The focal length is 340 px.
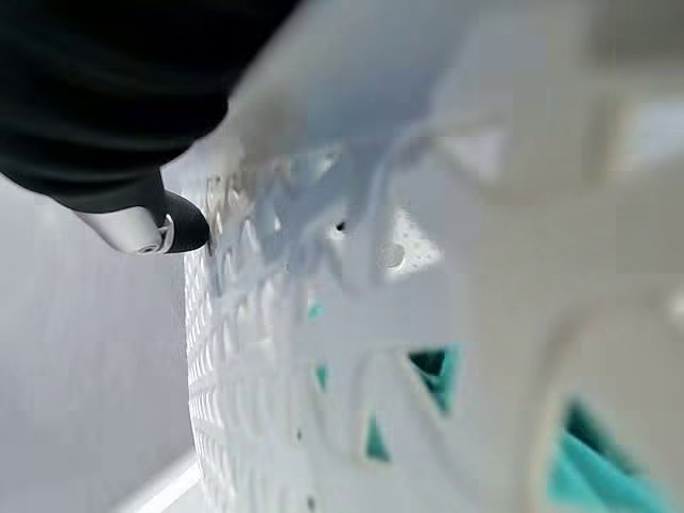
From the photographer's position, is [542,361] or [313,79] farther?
[313,79]

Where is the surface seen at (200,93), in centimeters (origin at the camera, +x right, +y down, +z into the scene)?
(-2.3, -3.3, 6.1)

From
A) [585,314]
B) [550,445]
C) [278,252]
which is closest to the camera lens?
[585,314]

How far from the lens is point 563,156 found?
0.057m

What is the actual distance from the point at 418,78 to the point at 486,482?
7.6 cm

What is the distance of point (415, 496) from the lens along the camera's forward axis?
0.228 feet

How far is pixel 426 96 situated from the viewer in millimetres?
65

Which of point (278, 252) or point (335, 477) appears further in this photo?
point (278, 252)

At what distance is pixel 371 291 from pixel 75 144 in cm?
6.6

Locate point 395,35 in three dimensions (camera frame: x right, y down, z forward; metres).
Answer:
(0.013, -0.043, 0.062)

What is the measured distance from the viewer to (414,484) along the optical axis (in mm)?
70

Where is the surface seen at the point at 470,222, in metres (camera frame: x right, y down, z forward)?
(0.017, -0.006, 0.039)

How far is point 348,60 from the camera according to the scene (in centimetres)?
6.7

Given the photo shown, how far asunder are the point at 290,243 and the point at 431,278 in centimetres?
5.9

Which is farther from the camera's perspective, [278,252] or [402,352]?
[278,252]

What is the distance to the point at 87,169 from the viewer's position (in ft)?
0.233

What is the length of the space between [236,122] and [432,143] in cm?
5.4

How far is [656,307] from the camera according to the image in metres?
0.028

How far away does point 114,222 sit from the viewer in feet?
0.323

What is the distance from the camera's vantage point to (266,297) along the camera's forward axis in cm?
10.5

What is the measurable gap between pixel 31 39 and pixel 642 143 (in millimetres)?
89

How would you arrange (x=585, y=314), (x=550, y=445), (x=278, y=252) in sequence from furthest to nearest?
(x=278, y=252) → (x=550, y=445) → (x=585, y=314)
